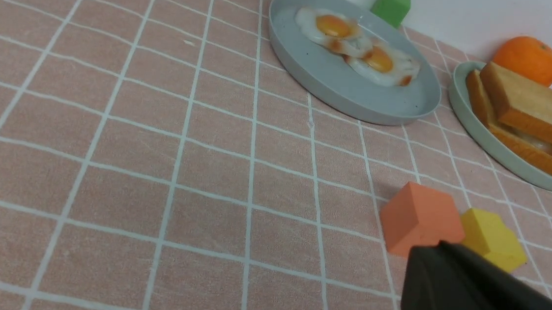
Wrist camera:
Out of the spot at pixel column 198, row 95 and the spot at pixel column 423, row 51, closest to the camera is the spot at pixel column 198, row 95.
Measured point to point, the spot at pixel column 23, row 190 and the spot at pixel column 170, row 166 are 90 mm apart.
The segment joining the spot at pixel column 341, row 246 and the spot at pixel column 174, row 156 has a length of 137 mm.
The distance from the spot at pixel column 218, row 237 to the spot at pixel column 423, row 51 is 420 mm.
